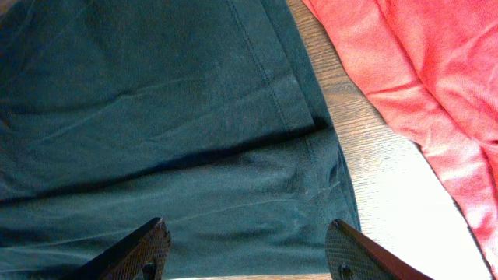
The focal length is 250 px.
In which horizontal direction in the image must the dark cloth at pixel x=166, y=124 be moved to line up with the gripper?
right
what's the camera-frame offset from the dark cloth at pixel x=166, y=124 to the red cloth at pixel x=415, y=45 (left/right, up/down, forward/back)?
right: 18.2 cm, up: 4.4 cm and back: 8.4 cm
